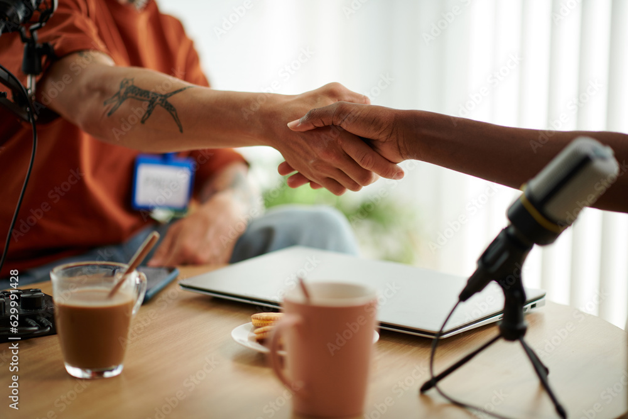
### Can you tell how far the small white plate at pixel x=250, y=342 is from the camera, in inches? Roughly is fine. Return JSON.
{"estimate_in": 28}

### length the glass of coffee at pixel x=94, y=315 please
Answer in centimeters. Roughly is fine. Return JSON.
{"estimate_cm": 10}

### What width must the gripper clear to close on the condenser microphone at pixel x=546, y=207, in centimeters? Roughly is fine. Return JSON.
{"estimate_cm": 4}

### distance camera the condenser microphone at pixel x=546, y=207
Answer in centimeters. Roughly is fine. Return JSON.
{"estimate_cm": 55}

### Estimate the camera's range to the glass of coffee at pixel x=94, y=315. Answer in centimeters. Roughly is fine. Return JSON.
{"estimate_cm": 65}

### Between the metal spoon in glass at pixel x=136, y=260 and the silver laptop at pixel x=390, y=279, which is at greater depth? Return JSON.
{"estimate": "silver laptop"}

